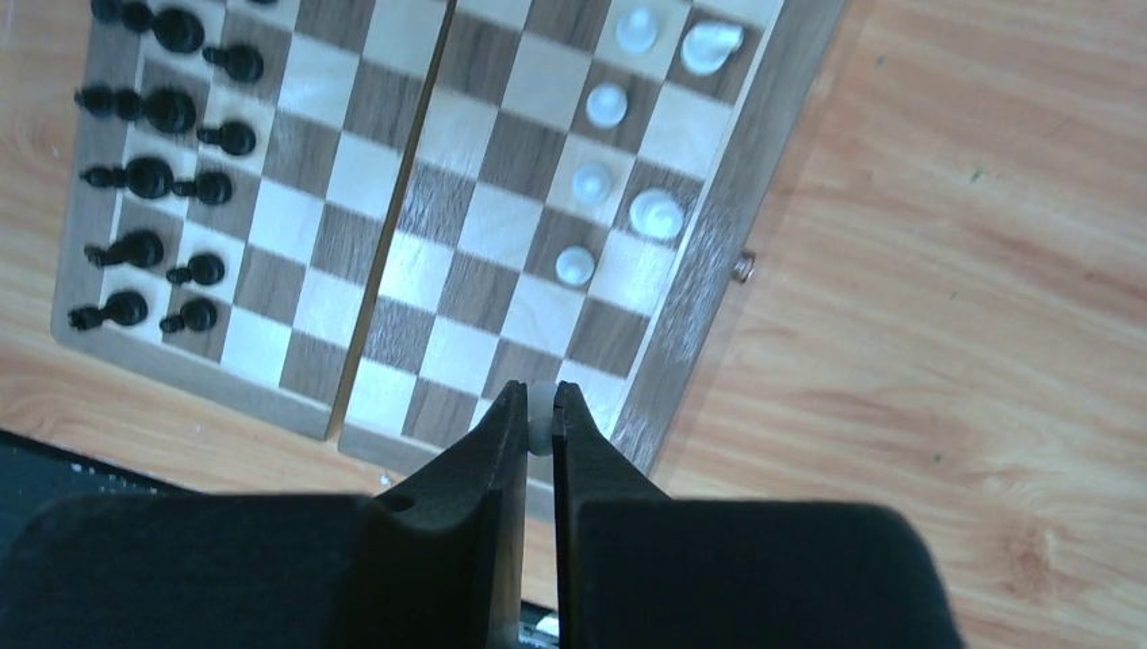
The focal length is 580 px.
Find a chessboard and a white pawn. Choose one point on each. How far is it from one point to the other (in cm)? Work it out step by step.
Chessboard: at (364, 244), depth: about 25.5 cm
White pawn: at (607, 104), depth: about 23.0 cm
Gap across the image: about 11.7 cm
Depth gap = 25.5 - 23.0 = 2.5 cm
Total distance = sqrt(gap across the image^2 + depth gap^2) = sqrt(11.7^2 + 2.5^2) = 12.0 cm
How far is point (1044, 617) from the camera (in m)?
0.30
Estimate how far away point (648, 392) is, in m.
0.26
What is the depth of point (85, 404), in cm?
31.3
